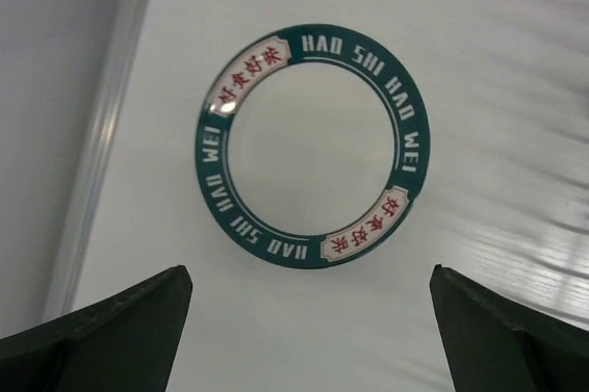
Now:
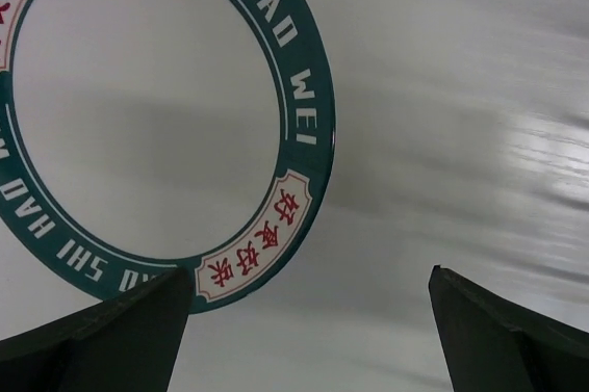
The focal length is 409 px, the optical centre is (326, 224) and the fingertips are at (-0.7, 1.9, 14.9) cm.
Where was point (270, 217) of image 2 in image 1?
[378, 212]
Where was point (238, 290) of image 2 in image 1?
[351, 255]
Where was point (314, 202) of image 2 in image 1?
[409, 204]
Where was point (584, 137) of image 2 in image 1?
[568, 188]
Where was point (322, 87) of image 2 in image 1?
[424, 142]
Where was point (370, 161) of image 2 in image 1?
[444, 187]
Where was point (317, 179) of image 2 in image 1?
[414, 190]
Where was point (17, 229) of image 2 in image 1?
[210, 204]
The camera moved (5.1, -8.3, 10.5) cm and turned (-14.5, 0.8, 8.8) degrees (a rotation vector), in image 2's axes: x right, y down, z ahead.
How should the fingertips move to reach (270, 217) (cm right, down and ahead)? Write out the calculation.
In image 1: (378, 212)
Lens distortion: small
With the camera's turn undone = (378, 212) rotated by (14.5, -0.8, -8.8) degrees = (364, 98)
Parallax in y = 98 - 217 = -119 px
Pixels from centre = 98 - 224 = -126 px
Depth = (focal length * move down - pixels from centre * move ahead) / parallax = (409 * (-8.3) - (-126) * 10.5) / (-119) = (-3394.7 - (-1323)) / (-119) = -2071.7 / (-119) = 17.4 cm
Right of the camera = (x - centre x) * depth / focal length = (270 - 326) * 17.4 / 409 = -2.4 cm
Down from the camera = (y - centre y) * depth / focal length = (217 - 224) * 17.4 / 409 = -0.3 cm
Offset = (right, down, depth) - fingertips = (-2.4, -0.3, 17.4) - (-0.7, 1.9, 14.9) = (-1.7, -2.2, 2.5) cm
Between the fingers? no
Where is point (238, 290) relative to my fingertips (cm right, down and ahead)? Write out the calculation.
In image 1: (351, 255)
Lens distortion: small
With the camera's turn undone = (351, 255) rotated by (14.5, -0.8, -8.8) degrees = (342, 147)
Parallax in y = 147 - 290 = -143 px
Pixels from centre = 147 - 224 = -77 px
Depth = (focal length * move down - pixels from centre * move ahead) / parallax = (409 * (-8.3) - (-77) * 10.5) / (-143) = (-3394.7 - (-808.5)) / (-143) = -2586.2 / (-143) = 18.1 cm
Right of the camera = (x - centre x) * depth / focal length = (238 - 326) * 18.1 / 409 = -3.9 cm
Down from the camera = (y - centre y) * depth / focal length = (290 - 224) * 18.1 / 409 = 2.9 cm
Offset = (right, down, depth) - fingertips = (-3.9, 2.9, 18.1) - (-0.7, 1.9, 14.9) = (-3.2, 1.0, 3.2) cm
Between the fingers? no
